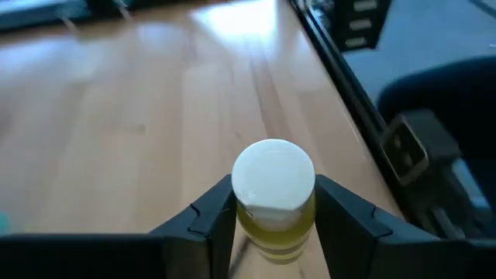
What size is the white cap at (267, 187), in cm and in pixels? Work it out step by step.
Actual size ≈ 2.8 cm
Edges: (252, 217), (291, 143)
Apparent size = √((291 − 252)² + (217 − 143)²) = 84 px
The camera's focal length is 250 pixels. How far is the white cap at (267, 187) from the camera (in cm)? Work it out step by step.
Distance from the camera = focal length × actual size / apparent size = 250 × 2.8 / 84 = 8.3 cm
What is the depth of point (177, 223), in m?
0.064
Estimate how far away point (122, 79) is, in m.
0.362
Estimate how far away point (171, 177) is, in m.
0.255
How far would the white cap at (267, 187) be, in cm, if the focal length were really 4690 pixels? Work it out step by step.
Distance from the camera = focal length × actual size / apparent size = 4690 × 2.8 / 84 = 156.3 cm
